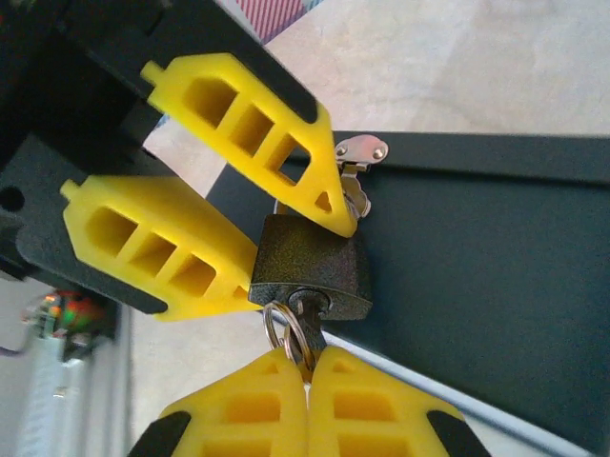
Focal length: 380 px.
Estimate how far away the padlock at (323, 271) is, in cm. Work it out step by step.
True span ≈ 3.1 cm
Edges: (257, 256), (368, 282)
Apparent span = √((368 − 257)² + (282 − 256)²) = 114 px
Distance = focal length × true span / apparent span = 380 × 3.1 / 114 = 10.3 cm
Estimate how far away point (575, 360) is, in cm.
7.8
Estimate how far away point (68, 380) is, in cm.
36.6
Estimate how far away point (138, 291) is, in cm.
9.5
